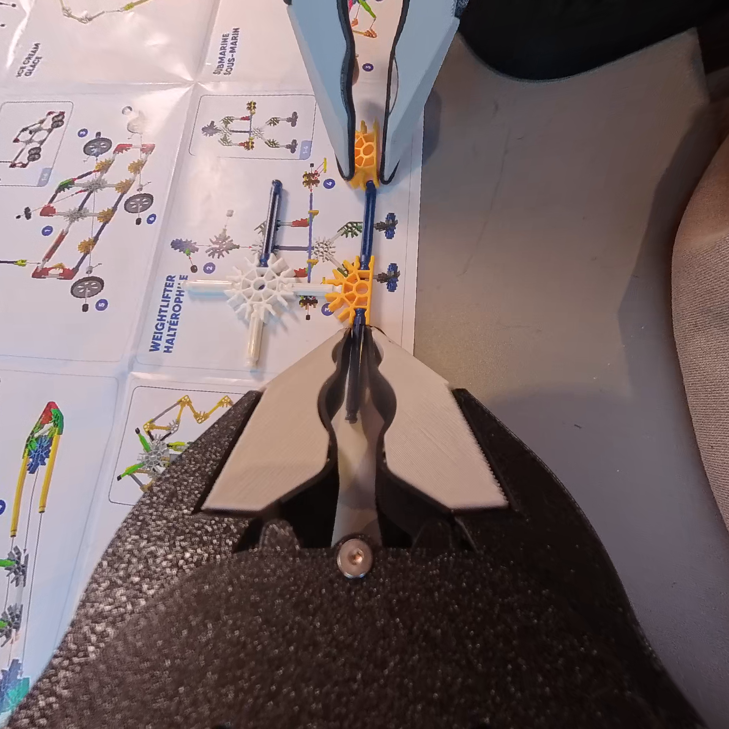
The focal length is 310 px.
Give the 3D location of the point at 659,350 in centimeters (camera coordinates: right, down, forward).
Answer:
(13.7, -0.7, 14.2)

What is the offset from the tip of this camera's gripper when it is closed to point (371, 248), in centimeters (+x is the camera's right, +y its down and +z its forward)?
(0.3, -4.7, 0.9)

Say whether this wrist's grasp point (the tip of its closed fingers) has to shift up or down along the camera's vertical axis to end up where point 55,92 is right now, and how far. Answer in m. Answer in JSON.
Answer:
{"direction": "up", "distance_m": 0.167}

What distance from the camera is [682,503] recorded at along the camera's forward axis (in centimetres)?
12.7

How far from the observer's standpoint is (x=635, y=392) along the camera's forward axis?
139 millimetres

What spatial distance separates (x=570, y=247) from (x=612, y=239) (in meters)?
0.02

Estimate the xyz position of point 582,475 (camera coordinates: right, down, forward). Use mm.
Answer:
(94, 48, 133)

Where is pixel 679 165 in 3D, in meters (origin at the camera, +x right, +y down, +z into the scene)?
(0.166, -0.105, 0.161)

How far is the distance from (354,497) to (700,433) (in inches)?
5.82

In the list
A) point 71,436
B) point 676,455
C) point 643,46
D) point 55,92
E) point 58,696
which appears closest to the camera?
point 58,696

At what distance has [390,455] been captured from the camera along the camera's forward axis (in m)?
0.07

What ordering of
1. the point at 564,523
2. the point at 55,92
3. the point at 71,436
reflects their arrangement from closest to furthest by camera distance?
1. the point at 564,523
2. the point at 71,436
3. the point at 55,92

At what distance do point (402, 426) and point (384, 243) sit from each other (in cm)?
11.6

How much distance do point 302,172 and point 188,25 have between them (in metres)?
0.15

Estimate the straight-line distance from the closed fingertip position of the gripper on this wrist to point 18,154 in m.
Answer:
0.26

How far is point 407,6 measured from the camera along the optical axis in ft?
0.39

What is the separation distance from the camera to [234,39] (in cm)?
20.4

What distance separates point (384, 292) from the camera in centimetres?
15.9

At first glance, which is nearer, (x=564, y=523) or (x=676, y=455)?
(x=564, y=523)

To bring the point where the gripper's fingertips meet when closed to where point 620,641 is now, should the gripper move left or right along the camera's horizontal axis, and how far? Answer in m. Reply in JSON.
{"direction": "right", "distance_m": 0.039}

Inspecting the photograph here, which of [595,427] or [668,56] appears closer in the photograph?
[595,427]

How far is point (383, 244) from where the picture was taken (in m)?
0.17

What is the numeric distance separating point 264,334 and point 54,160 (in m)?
0.18

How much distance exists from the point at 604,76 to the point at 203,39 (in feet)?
0.83

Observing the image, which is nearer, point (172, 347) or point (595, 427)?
point (595, 427)

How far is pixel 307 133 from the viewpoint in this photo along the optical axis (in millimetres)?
185

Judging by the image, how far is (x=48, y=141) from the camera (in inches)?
7.72
